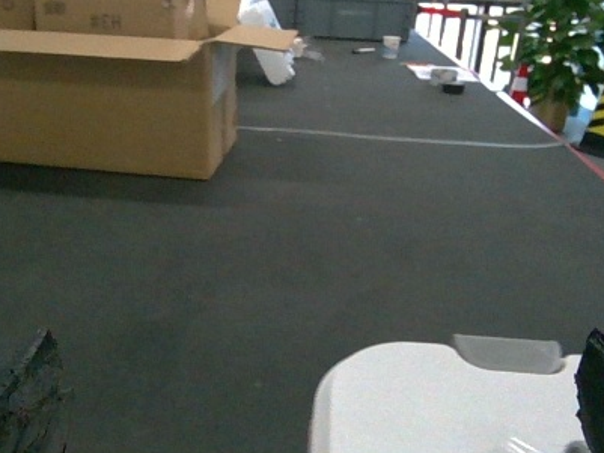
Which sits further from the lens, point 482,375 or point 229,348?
Point 229,348

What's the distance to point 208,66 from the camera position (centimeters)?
102.7 centimeters

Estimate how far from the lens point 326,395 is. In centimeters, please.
34.2 centimeters

